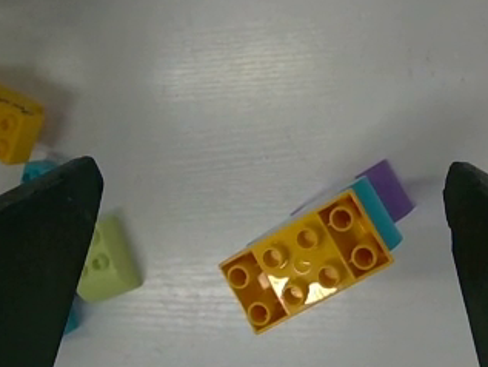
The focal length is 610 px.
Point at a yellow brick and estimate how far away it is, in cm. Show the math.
Pixel: (331, 249)
Edge pixels: (238, 299), (372, 225)
Size in pixels = sqrt((372 - 238)^2 + (299 - 225)^2) = 153 px
Real size ≈ 6.1 cm
Depth = focal length * real size / size in pixels = 610 * 6.1 / 153 = 24.3 cm
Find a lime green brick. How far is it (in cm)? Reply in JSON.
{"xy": [110, 276], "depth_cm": 36.0}
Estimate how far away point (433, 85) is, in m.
0.33
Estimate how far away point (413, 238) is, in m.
0.33
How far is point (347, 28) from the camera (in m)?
0.34
